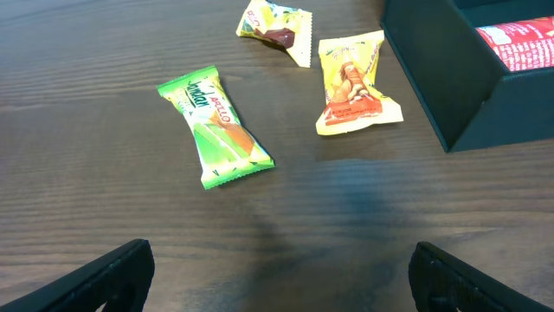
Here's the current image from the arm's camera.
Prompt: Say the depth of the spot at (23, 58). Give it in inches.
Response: 14.4 inches

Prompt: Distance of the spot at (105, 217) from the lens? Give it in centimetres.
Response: 22.4 centimetres

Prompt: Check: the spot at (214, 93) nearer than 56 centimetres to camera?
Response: yes

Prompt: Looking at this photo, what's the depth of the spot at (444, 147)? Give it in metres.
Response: 0.222 metres

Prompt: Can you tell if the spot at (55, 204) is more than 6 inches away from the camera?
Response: yes

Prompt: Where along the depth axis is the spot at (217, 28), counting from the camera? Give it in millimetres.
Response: 353 millimetres

